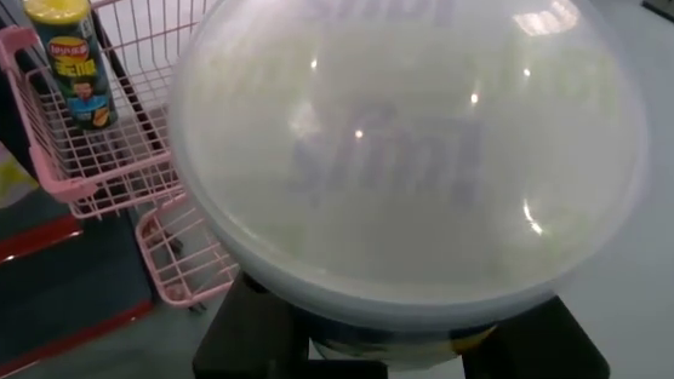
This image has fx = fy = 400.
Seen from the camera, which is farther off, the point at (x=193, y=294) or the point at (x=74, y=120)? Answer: My answer is the point at (x=193, y=294).
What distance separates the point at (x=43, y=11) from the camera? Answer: That's 489 millimetres.
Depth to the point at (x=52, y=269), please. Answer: About 1000 millimetres from the camera.
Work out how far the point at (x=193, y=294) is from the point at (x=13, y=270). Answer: Around 427 millimetres, point to point.
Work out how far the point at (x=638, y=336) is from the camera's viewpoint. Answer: I'd say 1195 millimetres.
